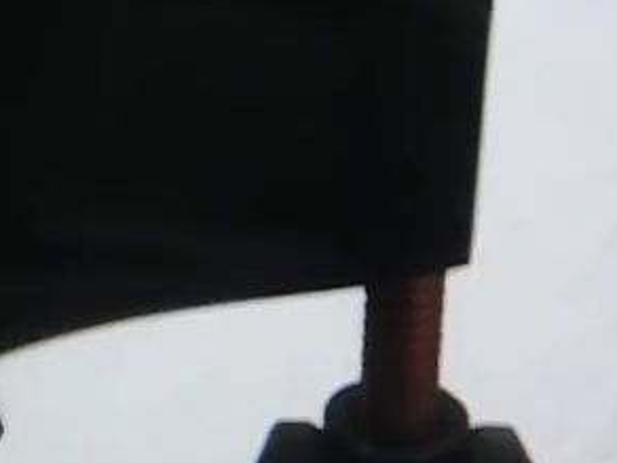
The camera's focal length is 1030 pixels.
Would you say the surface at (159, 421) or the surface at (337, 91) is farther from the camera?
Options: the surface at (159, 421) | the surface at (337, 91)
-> the surface at (159, 421)
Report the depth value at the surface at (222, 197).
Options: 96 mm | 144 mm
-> 96 mm
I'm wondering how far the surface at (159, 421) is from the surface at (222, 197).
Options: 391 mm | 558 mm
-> 391 mm
